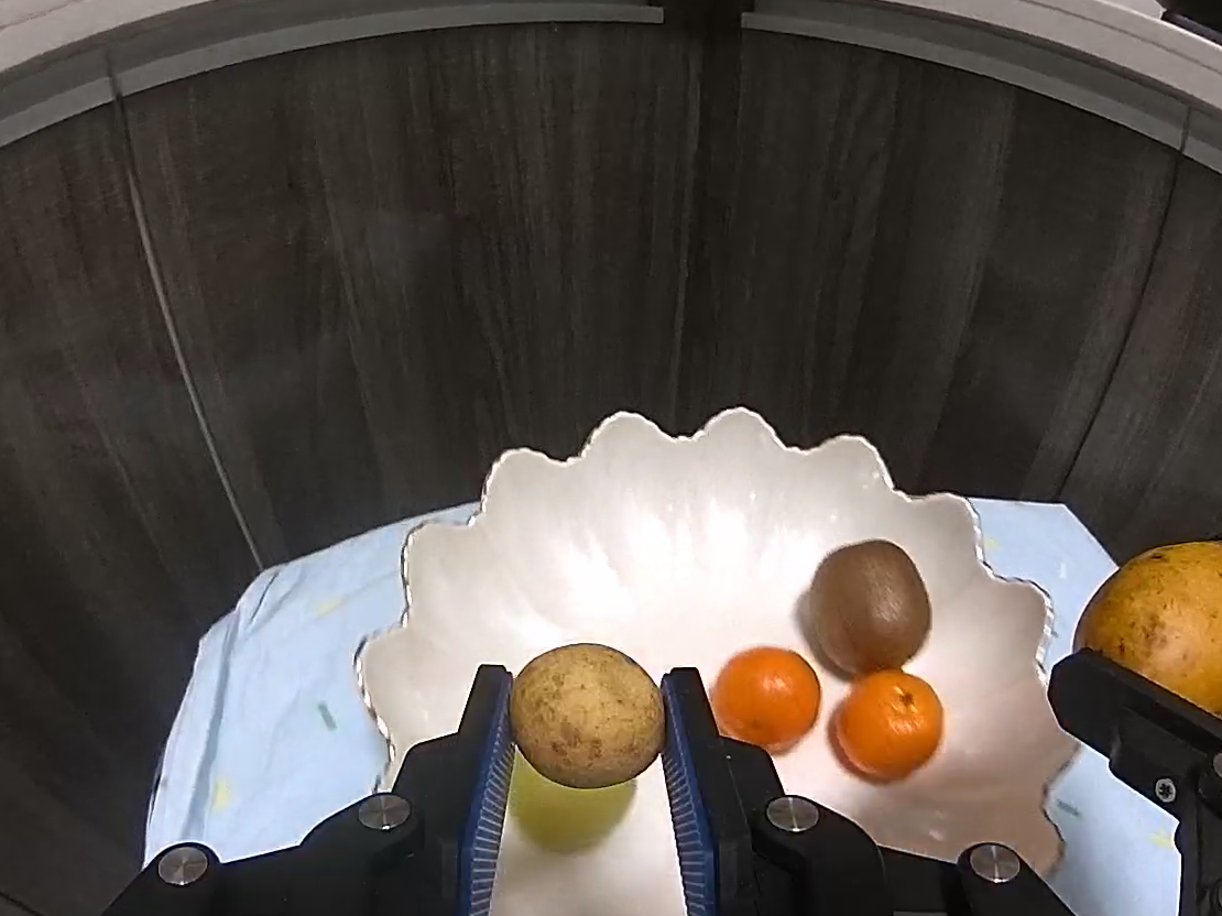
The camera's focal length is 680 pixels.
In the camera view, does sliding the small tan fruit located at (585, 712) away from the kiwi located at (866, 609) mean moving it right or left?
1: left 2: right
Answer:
1
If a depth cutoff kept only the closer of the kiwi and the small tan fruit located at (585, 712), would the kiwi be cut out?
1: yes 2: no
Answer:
1
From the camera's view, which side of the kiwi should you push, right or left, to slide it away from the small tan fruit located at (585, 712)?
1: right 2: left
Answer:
2
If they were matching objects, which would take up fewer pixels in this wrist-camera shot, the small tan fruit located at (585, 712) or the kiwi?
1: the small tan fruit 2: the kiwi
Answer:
2
